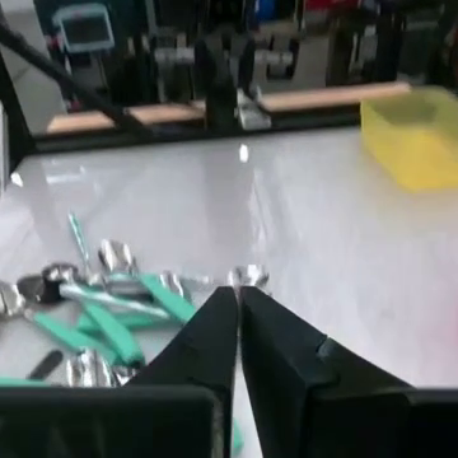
Is the teal handle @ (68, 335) closer to the right or left edge of the photo?
A. right
B. left
Answer: B. left
To tow the teal handle closer to the centre of the photo, which side of it should the rope be tied to, right or left?
A. left
B. right
Answer: B. right
